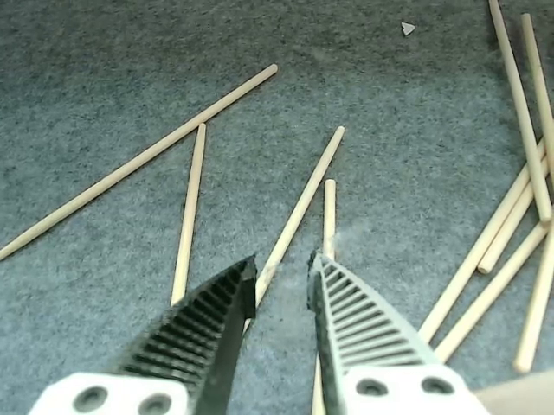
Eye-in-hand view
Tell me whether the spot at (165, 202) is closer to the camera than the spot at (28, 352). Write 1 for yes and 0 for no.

0

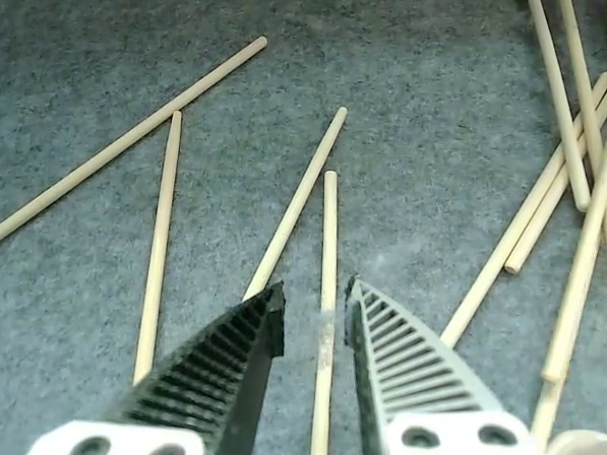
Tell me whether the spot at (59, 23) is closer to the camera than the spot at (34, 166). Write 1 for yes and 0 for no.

0

